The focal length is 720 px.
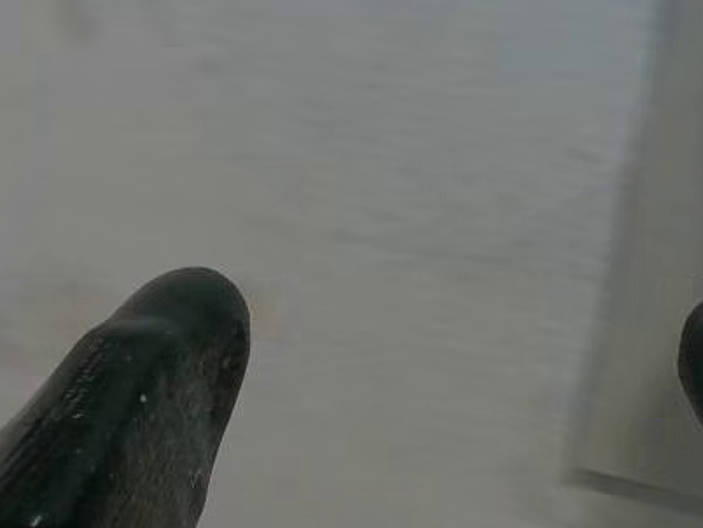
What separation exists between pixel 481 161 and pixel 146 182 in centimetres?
14.0

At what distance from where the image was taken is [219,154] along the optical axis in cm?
28.1

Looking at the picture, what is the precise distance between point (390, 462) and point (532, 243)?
0.101m

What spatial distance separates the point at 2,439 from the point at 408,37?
0.210 meters

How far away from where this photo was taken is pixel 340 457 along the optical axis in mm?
279

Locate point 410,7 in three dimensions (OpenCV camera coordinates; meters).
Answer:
(0.021, -0.090, 0.244)

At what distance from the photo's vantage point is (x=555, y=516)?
249 millimetres

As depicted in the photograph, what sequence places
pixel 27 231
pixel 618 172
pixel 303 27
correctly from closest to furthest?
pixel 618 172 → pixel 303 27 → pixel 27 231

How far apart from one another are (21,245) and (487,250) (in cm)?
21.1

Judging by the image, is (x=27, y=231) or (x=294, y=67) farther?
(x=27, y=231)

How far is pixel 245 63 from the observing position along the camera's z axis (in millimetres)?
272

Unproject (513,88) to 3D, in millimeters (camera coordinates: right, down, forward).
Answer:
(55, -60, 234)

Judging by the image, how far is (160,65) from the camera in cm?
28.6

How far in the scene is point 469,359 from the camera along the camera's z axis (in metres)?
0.253

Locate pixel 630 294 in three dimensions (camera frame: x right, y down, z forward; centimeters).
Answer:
(9.3, 1.0, 22.7)

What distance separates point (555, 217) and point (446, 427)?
3.44 inches

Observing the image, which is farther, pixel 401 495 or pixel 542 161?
pixel 401 495

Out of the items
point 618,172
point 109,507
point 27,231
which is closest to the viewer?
point 109,507

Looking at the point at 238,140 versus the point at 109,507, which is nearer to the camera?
the point at 109,507

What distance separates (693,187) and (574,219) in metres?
0.039

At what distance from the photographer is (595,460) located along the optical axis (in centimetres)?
23.9

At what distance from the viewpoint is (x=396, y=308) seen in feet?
0.857

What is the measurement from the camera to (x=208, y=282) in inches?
3.85
